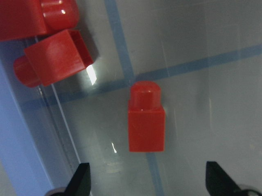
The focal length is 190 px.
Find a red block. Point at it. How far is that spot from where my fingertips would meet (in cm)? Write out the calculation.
Where the fingertips would meet: at (146, 166), depth ≈ 16.0 cm
Red block: at (147, 122), depth ≈ 15.7 cm
Ahead = object depth - fingertip depth = 15.7 - 16.0 = -0.3 cm
Right of the fingertips ≈ 0.0 cm
Down from the fingertips ≈ -3.8 cm
Straight-line distance = sqrt(ahead^2 + right^2 + down^2) = sqrt((-0.3)^2 + 0.0^2 + (-3.8)^2) = 3.8 cm
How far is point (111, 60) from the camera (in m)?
0.178
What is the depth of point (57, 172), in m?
0.192
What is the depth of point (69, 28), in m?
0.146
